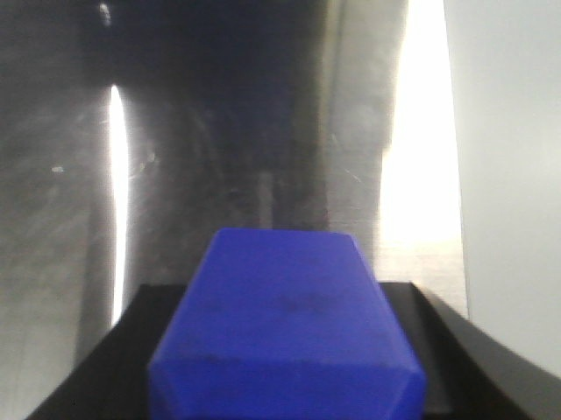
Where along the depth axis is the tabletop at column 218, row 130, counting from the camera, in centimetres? 24 centimetres or so.
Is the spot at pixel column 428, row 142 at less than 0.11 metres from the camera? no
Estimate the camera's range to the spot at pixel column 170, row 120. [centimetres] Roughly 24 centimetres.
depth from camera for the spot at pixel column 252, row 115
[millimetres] It's 241 millimetres away.
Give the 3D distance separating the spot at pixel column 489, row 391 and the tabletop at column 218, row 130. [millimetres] Roughly 194 millimetres in a straight line.
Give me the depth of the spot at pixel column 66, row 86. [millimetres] It's about 238 millimetres away.
